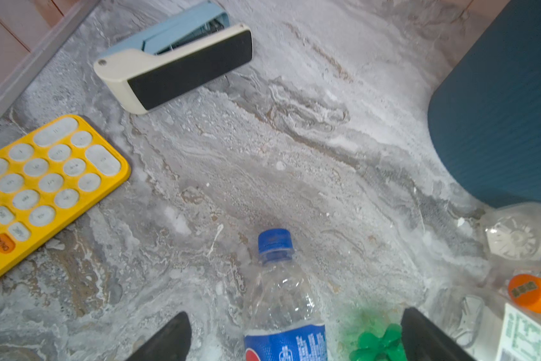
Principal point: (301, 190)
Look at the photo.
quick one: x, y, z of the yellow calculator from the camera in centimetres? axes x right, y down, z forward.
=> -20.9, -2.5, 19.0
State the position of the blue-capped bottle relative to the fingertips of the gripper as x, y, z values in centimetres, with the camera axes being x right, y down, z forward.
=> -0.6, 4.8, 5.3
